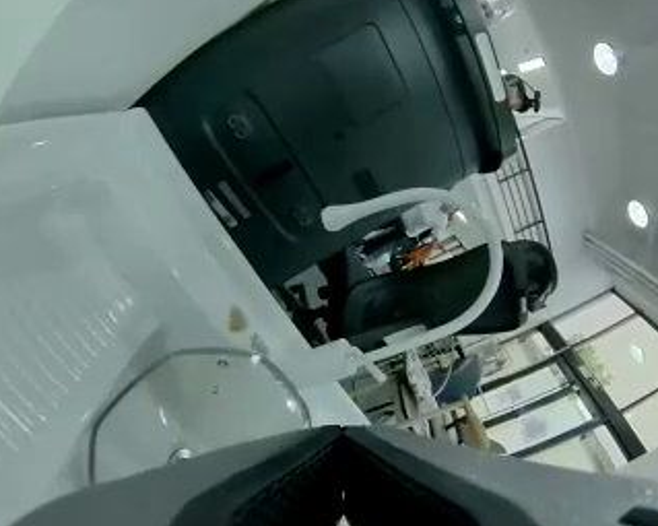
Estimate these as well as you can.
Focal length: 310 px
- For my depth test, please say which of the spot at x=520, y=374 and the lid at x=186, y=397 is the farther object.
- the spot at x=520, y=374
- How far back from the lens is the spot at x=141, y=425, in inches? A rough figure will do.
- 12 inches
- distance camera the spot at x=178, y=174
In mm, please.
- 416 millimeters
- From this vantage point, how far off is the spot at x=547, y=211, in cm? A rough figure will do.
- 562 centimeters
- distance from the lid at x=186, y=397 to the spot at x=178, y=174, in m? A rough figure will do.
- 0.31 meters
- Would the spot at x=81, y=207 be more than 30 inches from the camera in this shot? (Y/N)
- N
